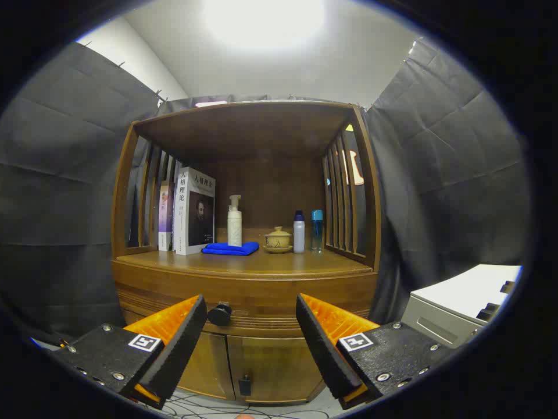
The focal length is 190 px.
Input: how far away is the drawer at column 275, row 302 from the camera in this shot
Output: About 29.0 centimeters
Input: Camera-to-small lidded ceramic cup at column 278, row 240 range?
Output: About 53.3 centimeters
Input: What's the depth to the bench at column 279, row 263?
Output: About 39.2 centimeters
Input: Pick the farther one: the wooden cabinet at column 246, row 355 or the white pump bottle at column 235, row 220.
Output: The white pump bottle
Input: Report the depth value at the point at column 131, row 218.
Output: About 83.7 centimeters
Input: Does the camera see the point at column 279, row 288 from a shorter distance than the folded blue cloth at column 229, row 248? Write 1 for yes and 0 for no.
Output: 1
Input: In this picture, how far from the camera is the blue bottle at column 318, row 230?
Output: About 57.5 centimeters
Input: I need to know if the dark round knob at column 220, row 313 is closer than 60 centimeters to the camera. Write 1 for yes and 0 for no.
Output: 1
